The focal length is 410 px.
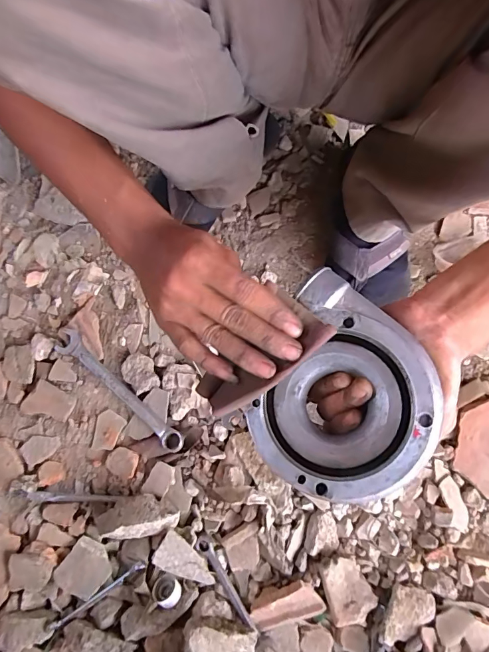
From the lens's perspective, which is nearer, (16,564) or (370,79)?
(370,79)

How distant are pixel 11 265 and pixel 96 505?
0.332 meters

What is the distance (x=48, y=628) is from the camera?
446 mm

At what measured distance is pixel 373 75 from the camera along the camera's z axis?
353 millimetres

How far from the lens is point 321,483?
0.850 feet

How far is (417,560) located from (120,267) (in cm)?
50.6

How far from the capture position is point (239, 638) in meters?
0.411

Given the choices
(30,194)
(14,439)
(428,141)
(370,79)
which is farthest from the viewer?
(30,194)

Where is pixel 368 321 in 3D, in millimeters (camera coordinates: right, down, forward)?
(84, -3, 277)

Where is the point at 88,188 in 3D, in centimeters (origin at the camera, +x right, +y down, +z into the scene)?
(-12.8, -11.3, 33.2)

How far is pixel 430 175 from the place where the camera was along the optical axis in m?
0.310

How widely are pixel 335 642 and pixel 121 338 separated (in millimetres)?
424

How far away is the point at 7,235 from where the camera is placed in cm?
55.1

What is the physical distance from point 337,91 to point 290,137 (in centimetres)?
17.7

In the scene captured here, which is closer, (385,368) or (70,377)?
(385,368)

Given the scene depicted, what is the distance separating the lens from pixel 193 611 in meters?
0.433

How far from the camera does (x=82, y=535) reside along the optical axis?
47.0 cm

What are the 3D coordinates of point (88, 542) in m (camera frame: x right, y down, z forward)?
(-0.179, 0.248, 0.465)

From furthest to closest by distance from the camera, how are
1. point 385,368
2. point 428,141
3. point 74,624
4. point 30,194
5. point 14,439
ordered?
point 30,194, point 14,439, point 74,624, point 428,141, point 385,368

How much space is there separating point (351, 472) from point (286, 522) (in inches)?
9.66

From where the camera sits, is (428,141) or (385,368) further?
(428,141)

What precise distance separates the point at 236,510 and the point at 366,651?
0.198 metres

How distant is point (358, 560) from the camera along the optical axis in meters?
0.461
